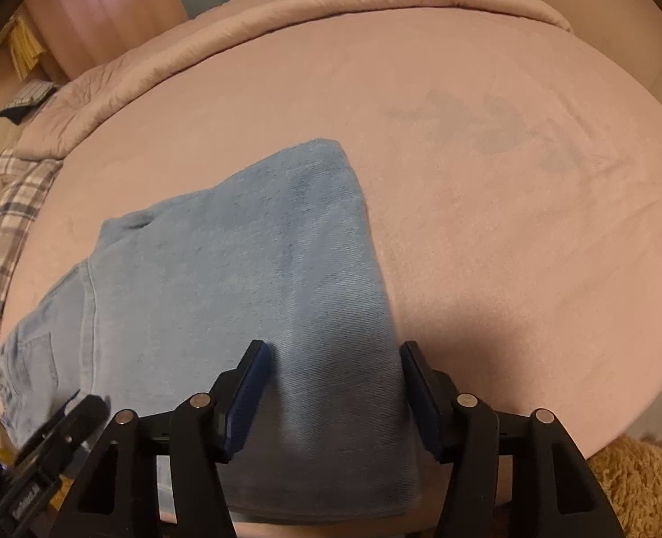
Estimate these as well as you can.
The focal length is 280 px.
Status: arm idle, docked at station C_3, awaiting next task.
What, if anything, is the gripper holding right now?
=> Nothing, its jaws are open
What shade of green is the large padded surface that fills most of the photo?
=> The large padded surface isn't green; it is a peachy pink.
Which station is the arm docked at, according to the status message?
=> The arm is docked at station C_3.
Who's farther from the camera here, pixel 164,399 or pixel 361,80?
=> pixel 361,80
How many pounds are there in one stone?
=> There are 14 pounds in one stone.
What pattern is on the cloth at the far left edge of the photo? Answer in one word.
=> Plaid
From where this photo was taken, how far away is pixel 300,141 (cm)? Digits only.
=> 19.1
What depth would a depth sensor at the camera report for pixel 455,326 (cm)? Digits only.
=> 11.0
which of the jeans at 257,260 and pixel 451,334 does the camera see from farther away
=> jeans at 257,260
